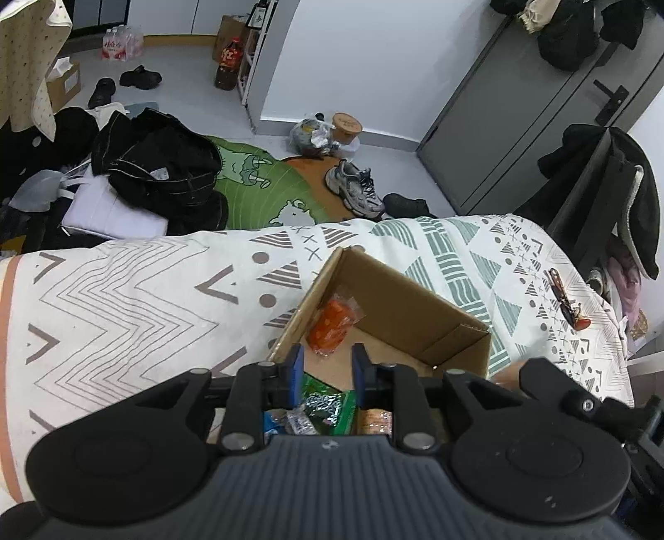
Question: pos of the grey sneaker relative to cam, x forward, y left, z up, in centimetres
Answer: [104.6, -7.0, 32.8]

